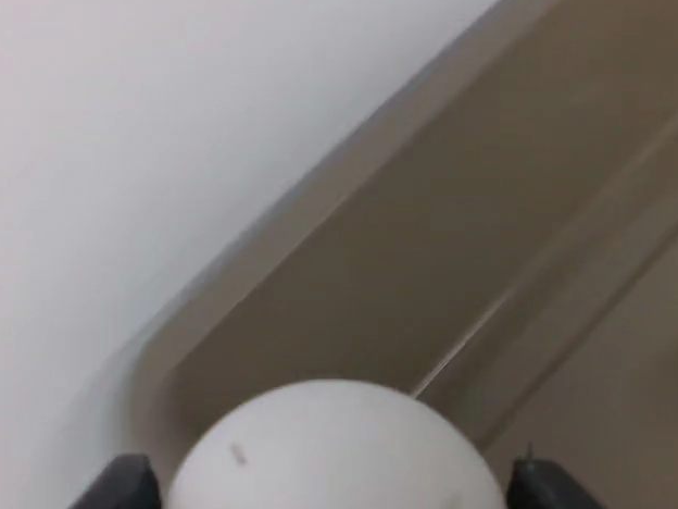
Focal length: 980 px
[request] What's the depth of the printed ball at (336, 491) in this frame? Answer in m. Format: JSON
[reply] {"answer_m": 0.101}
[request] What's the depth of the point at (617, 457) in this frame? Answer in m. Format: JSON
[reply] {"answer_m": 0.320}
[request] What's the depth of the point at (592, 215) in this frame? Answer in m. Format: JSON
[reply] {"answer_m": 0.379}
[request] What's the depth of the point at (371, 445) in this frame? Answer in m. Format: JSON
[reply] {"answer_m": 0.105}
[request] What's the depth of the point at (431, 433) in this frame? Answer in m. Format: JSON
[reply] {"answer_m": 0.109}
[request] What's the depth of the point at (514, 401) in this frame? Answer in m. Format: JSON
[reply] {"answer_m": 0.339}
